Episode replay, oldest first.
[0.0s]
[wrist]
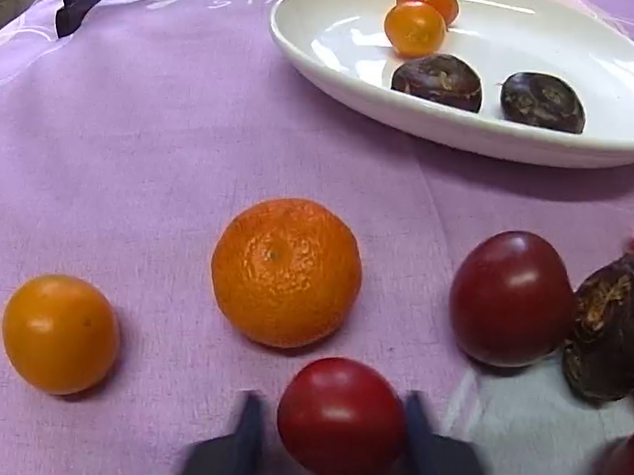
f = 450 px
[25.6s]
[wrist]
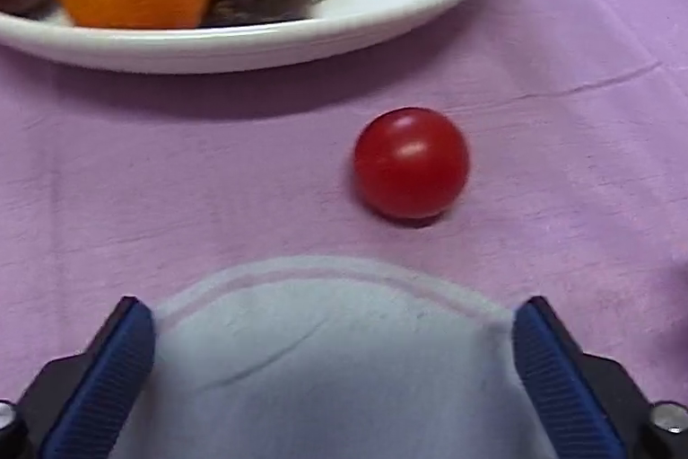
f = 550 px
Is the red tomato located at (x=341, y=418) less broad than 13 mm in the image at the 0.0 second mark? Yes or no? no
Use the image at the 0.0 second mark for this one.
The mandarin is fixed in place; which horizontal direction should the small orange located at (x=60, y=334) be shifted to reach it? right
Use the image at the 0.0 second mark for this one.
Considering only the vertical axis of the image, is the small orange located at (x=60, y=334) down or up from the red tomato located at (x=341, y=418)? up
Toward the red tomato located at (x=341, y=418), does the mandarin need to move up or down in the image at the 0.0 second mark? down
